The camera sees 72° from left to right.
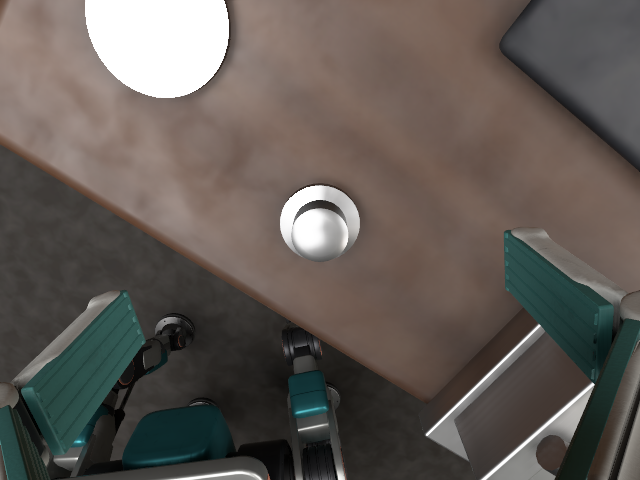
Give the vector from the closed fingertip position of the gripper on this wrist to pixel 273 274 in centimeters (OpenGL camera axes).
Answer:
(-2.4, -0.1, -7.6)

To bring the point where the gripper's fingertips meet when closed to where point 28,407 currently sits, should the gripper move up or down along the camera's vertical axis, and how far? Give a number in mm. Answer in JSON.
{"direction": "down", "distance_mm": 29}

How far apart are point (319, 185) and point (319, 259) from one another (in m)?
0.038

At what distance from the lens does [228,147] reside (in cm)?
22.2

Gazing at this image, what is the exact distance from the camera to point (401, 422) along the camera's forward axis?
3.936ft

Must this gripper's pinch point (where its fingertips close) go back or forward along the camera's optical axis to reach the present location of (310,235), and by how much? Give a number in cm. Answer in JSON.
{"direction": "forward", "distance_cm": 4.2}

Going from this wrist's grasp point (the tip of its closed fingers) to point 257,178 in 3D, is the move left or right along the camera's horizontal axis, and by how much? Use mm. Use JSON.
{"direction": "left", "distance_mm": 31}

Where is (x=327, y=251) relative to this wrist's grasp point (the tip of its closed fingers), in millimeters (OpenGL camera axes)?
(5, 13, -45)

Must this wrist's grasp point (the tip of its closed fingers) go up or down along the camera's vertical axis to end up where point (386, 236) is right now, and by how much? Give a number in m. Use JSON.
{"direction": "up", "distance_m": 0.021}

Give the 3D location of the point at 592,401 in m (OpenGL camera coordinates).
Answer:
(0.050, -0.030, -0.081)

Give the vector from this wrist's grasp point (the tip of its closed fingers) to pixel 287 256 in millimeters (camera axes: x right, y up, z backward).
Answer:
(-16, 9, -72)

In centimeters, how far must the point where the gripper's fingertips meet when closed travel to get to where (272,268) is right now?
7.9

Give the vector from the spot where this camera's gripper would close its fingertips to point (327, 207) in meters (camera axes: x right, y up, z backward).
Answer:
(0.005, 0.034, -0.042)

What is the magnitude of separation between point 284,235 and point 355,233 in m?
0.038

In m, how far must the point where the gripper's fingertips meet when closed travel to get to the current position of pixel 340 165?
0.079

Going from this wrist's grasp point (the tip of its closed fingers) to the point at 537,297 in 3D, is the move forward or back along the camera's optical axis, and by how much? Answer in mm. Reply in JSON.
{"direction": "back", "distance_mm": 31}

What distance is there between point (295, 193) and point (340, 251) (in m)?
0.038

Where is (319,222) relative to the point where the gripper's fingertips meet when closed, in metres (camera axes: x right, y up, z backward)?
(0.002, 0.027, -0.040)

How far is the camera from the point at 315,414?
0.678 meters

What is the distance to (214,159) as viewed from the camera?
22.4 centimetres
